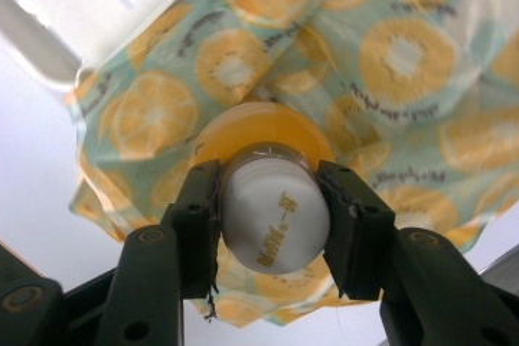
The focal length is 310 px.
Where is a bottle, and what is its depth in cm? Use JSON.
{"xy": [265, 142], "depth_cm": 11.1}
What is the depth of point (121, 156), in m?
0.162
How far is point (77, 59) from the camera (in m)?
0.225
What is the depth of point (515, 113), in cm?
14.8
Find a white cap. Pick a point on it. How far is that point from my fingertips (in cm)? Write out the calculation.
Where the fingertips would meet: pixel (262, 191), depth ~ 11.2 cm
White cap: pixel (274, 218), depth ~ 8.5 cm
Forward = object depth - fingertip depth = 8.5 - 11.2 = -2.7 cm
Right of the fingertips ~ 0.1 cm
Down from the fingertips ~ 0.6 cm
Straight-line distance = sqrt(forward**2 + right**2 + down**2) = sqrt((-2.7)**2 + 0.1**2 + 0.6**2) = 2.8 cm
